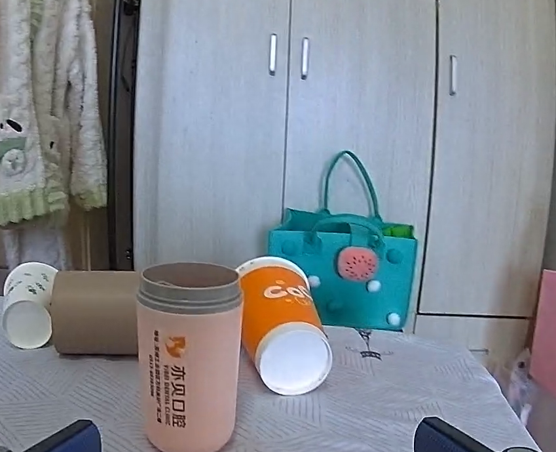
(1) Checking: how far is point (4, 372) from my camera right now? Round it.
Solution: 35 cm
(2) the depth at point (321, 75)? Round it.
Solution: 108 cm
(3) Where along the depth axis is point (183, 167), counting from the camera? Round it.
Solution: 111 cm
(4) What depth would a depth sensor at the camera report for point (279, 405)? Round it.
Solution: 35 cm
